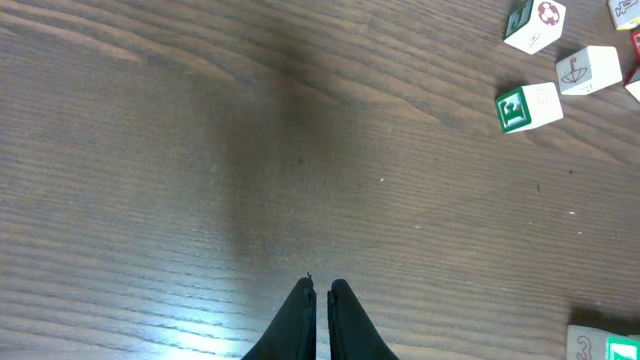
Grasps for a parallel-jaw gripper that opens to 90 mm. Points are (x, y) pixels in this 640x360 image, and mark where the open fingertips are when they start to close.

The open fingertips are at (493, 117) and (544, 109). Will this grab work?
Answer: Yes

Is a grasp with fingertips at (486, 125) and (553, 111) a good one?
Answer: Yes

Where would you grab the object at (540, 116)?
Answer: [[488, 101], [545, 132]]

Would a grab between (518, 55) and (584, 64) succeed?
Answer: No

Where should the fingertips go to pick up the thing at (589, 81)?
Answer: [[568, 40], [583, 115]]

